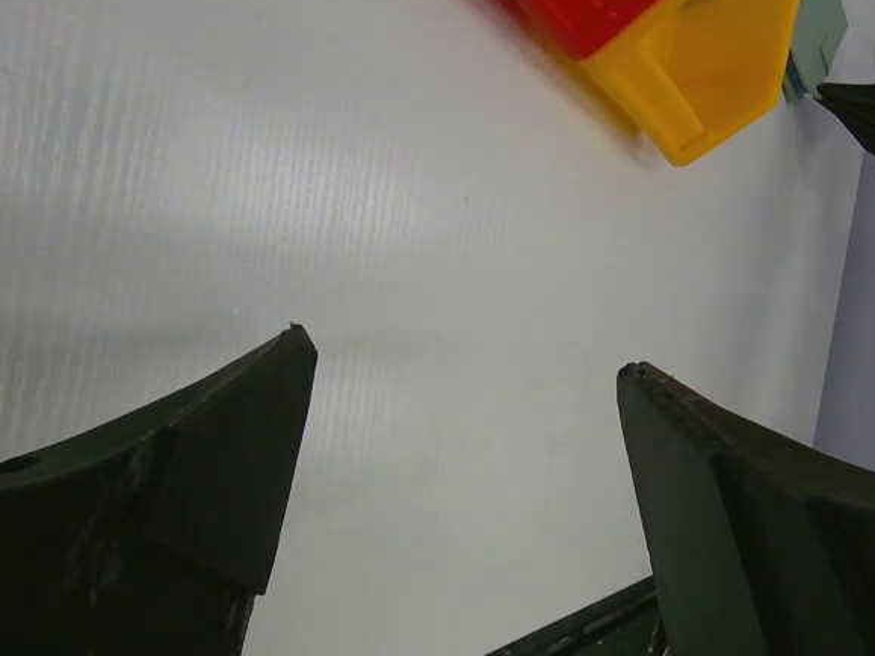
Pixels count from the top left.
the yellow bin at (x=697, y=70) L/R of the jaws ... right
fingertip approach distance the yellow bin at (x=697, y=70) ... 28cm
